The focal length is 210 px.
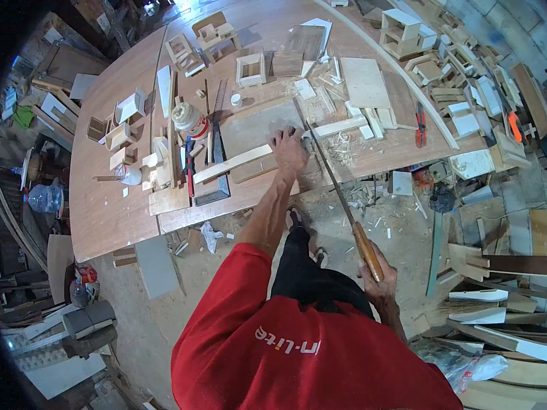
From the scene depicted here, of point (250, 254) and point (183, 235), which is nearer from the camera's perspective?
point (250, 254)

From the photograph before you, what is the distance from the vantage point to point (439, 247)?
1138 mm

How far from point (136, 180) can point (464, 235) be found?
205.2 centimetres

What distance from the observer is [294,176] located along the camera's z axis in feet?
1.565

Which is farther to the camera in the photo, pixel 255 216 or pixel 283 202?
pixel 283 202

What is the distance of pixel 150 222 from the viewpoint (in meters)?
0.640

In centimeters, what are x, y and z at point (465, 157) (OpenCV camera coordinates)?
(64.1, -17.2, 47.6)

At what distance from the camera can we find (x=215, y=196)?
0.599m

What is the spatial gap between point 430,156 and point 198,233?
4.662 feet

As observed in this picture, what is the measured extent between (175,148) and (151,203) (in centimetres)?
20.2

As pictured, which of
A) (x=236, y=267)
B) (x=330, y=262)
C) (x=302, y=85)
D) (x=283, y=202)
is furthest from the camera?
(x=330, y=262)

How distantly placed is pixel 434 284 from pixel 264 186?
1.438 meters

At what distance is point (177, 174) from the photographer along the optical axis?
24.13 inches

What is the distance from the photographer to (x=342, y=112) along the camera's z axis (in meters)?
0.559

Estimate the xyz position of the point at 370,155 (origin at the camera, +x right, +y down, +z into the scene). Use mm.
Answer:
(269, -143, 539)

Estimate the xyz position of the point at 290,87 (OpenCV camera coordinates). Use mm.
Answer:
(43, -375, 597)

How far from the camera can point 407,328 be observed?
1.145 meters

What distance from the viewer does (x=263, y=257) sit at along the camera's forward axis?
35.7 cm

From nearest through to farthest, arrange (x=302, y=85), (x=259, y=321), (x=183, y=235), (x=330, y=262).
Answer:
1. (x=259, y=321)
2. (x=302, y=85)
3. (x=330, y=262)
4. (x=183, y=235)

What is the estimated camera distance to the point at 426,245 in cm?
118.4

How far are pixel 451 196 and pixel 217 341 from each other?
161.7 cm

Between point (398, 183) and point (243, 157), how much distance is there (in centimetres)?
104.5

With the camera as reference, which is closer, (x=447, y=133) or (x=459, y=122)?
(x=459, y=122)
